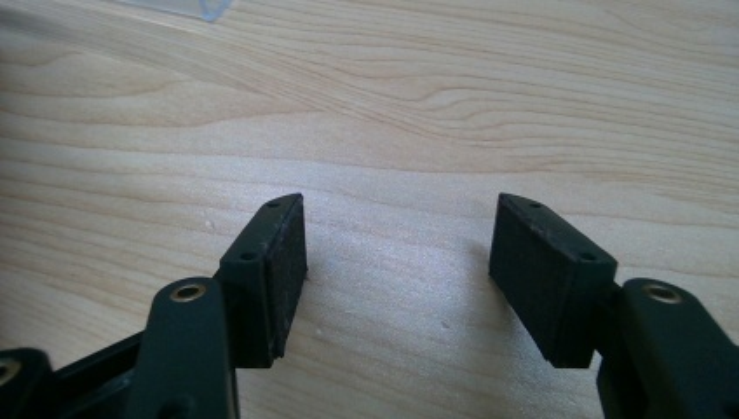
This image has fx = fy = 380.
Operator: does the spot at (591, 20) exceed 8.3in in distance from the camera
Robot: No.
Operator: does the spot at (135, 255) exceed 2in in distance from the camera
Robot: Yes.
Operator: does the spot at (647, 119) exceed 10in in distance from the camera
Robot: No.
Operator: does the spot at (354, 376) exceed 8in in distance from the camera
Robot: No.
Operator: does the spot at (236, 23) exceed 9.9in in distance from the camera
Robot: No.
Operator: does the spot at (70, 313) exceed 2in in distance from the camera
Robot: Yes.
